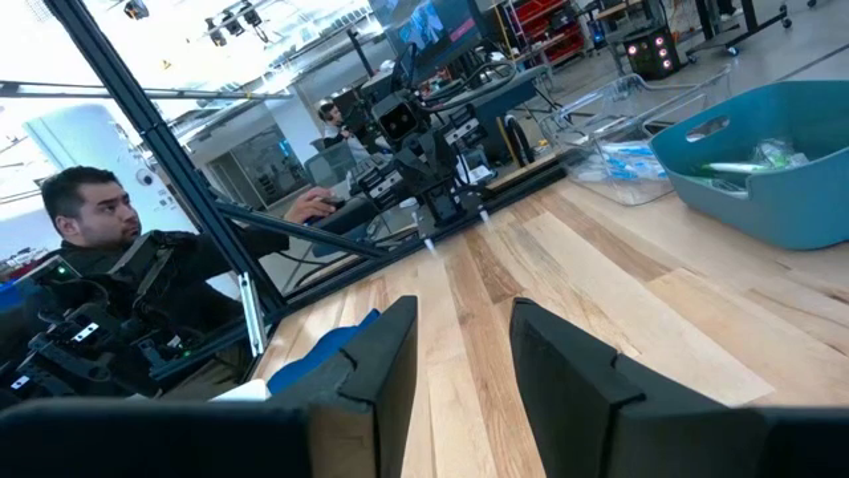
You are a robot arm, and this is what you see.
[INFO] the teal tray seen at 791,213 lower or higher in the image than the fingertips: higher
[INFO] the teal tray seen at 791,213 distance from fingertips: 336 mm
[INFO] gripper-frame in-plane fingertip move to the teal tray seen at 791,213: right: 261 mm, then down: 37 mm
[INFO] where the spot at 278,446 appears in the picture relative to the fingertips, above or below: below
